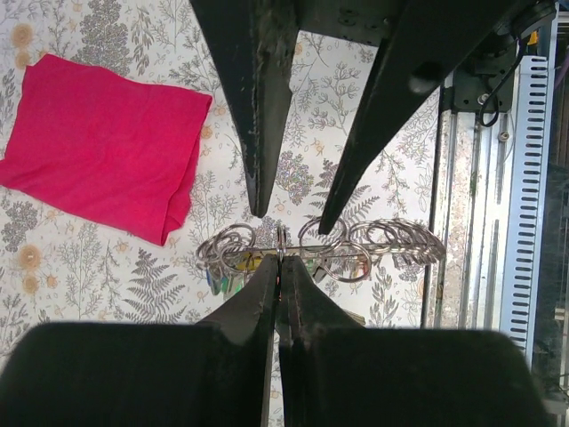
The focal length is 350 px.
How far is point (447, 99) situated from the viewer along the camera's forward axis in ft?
1.473

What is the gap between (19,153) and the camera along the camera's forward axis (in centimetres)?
52.2

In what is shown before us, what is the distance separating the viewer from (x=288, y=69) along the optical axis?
0.127 metres

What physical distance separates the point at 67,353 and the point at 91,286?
0.570 meters

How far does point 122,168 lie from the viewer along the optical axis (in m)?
0.499

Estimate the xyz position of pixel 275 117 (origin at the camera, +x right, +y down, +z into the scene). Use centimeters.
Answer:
(-0.4, -3.6, 12.5)

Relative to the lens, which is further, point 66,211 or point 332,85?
point 66,211

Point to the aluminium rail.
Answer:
[524, 196]

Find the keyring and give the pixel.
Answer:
(391, 242)

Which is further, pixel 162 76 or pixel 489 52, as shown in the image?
pixel 162 76

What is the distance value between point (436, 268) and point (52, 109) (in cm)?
60.2

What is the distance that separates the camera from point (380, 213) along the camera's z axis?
0.459 metres

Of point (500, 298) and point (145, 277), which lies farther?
point (145, 277)

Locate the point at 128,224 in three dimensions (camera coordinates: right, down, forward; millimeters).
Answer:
(-229, 9, 498)

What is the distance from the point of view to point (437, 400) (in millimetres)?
29

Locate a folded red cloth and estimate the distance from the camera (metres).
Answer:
(98,142), 0.506 metres

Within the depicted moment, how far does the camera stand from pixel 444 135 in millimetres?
448

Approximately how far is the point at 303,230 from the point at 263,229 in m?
0.056

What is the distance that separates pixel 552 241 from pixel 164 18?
0.617 m

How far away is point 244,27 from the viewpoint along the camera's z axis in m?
0.086
